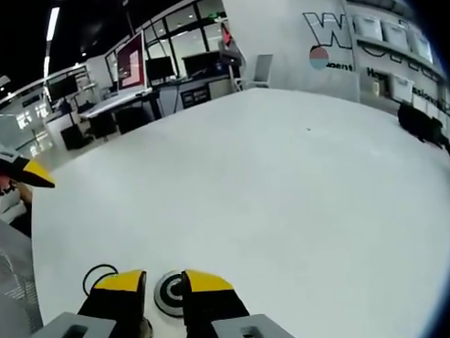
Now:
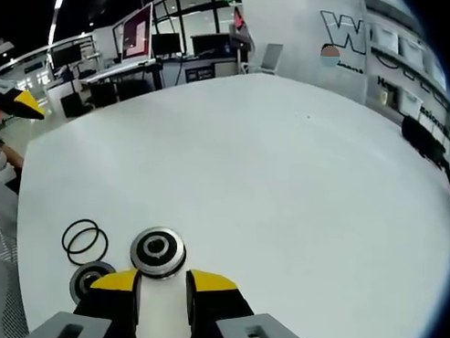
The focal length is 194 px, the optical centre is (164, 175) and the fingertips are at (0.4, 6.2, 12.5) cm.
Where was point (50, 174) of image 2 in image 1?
[61, 216]
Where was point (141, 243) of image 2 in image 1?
[164, 286]
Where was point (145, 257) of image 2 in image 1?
[166, 298]
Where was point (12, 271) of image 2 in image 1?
[32, 313]
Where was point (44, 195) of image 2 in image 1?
[58, 238]
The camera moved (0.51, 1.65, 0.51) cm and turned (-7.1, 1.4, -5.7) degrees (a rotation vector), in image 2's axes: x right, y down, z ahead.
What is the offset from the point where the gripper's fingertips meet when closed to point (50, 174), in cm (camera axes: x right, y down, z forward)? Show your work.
Match in image 1: (61, 216)
Lens distortion: too large to triangulate
Estimated depth: about 28.9 cm
Right of the camera: about -19.3 cm
Down from the camera: about -0.3 cm
Offset = (right, down, depth) - fingertips = (-19.3, -0.3, 28.9) - (0.4, 6.2, 12.5) = (-19.7, -6.5, 16.4) cm
Between the fingers? no
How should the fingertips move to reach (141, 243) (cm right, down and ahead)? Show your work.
Match in image 1: (164, 286)
Lens distortion: too large to triangulate
Estimated depth: about 14.5 cm
Right of the camera: about -1.7 cm
Down from the camera: about 5.3 cm
Offset = (right, down, depth) - fingertips = (-1.7, 5.3, 14.5) - (0.4, 6.2, 12.5) = (-2.1, -0.9, 2.0) cm
Between the fingers? no
